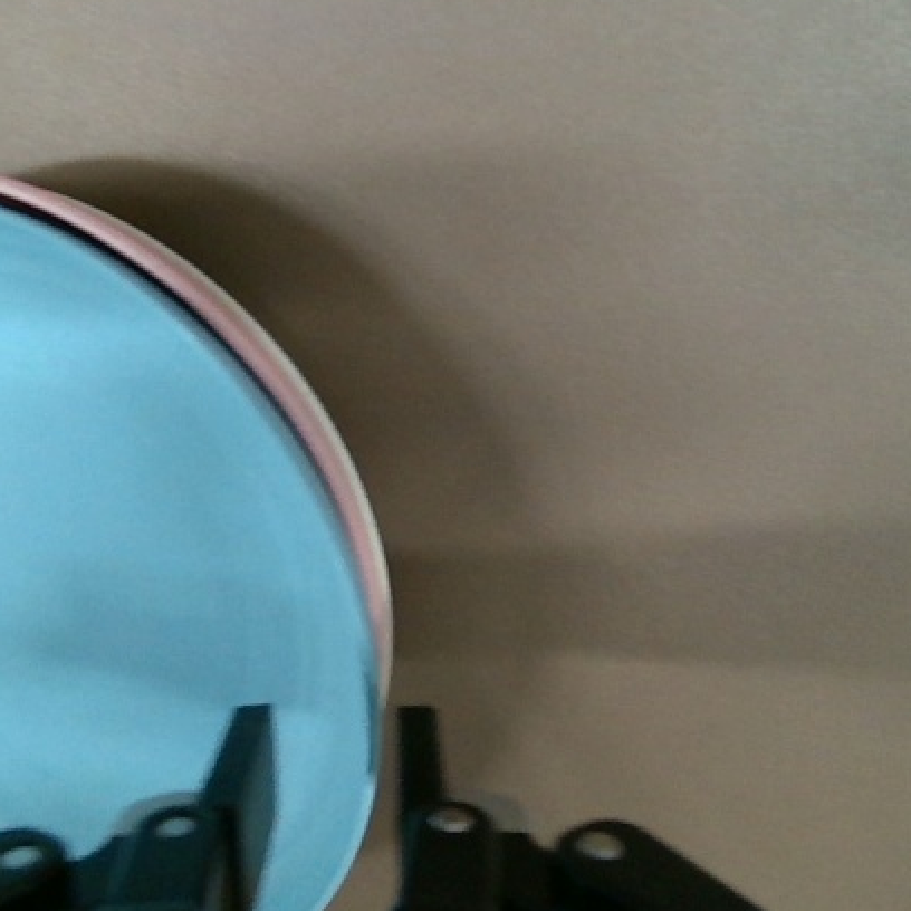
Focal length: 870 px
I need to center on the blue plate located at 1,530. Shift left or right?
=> Left
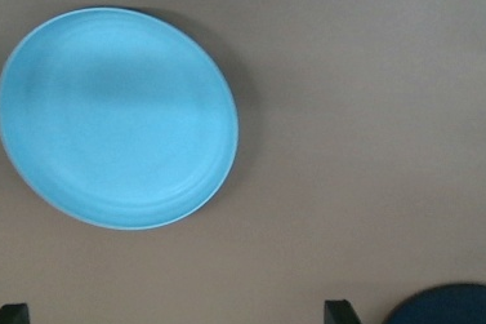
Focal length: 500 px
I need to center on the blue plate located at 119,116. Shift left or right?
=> Left
